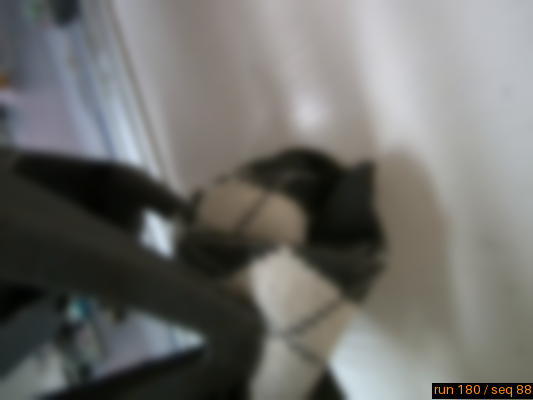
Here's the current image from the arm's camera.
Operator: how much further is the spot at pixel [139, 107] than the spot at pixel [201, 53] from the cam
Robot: 4.8 cm
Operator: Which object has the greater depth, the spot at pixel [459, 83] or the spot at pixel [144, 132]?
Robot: the spot at pixel [144, 132]
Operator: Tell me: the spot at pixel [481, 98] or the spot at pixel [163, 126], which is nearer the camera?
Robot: the spot at pixel [481, 98]
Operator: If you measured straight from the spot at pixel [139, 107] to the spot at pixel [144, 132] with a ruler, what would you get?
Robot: 1.8 cm
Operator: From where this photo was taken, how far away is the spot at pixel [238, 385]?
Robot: 6.0 cm
